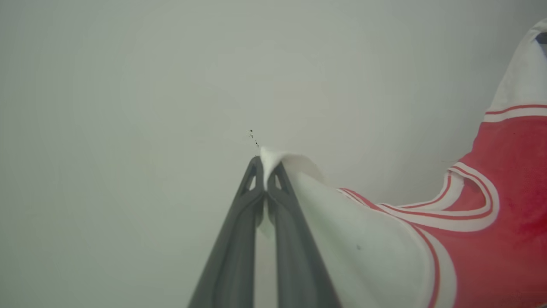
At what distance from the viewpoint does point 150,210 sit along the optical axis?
409 mm

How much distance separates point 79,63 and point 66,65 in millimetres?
20

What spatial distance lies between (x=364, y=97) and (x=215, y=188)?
381mm

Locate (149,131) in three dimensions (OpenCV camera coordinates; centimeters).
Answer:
(-23.1, -4.2, 38.6)

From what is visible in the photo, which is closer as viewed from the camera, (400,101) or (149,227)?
(149,227)

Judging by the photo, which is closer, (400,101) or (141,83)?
(141,83)

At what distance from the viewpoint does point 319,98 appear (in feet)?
1.459

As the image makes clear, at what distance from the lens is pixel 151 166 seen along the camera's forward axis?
0.396m

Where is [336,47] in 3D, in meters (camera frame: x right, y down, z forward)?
(0.132, -0.223, 0.429)

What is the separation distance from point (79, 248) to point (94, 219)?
0.222 feet

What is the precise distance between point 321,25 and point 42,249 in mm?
688

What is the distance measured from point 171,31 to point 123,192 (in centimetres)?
31.2

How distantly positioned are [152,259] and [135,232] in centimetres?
6.9

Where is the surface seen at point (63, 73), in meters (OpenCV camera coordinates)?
(-0.364, -0.139, 0.342)

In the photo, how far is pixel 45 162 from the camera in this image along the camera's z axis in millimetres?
356

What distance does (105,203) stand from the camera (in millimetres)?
388

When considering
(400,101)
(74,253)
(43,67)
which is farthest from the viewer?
(400,101)

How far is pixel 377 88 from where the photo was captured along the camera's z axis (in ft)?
1.526

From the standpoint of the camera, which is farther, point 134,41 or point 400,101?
point 400,101

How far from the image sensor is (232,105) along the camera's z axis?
1.344ft

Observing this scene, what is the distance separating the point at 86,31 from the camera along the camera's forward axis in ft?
1.111

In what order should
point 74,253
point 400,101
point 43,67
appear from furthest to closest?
point 400,101 → point 74,253 → point 43,67

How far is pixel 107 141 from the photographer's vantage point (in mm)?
373
